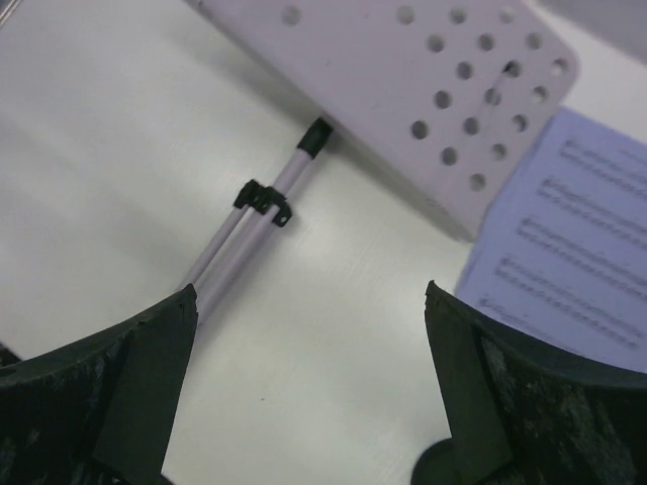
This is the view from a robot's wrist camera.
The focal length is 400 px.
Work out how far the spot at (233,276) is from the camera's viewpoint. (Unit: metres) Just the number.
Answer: 0.449
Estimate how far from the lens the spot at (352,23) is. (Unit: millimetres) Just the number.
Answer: 374
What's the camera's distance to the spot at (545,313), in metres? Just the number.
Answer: 0.430
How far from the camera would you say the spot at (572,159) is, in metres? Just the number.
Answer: 0.445
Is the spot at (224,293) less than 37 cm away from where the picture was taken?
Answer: no
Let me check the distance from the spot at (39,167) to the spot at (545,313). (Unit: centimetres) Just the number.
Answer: 63.0
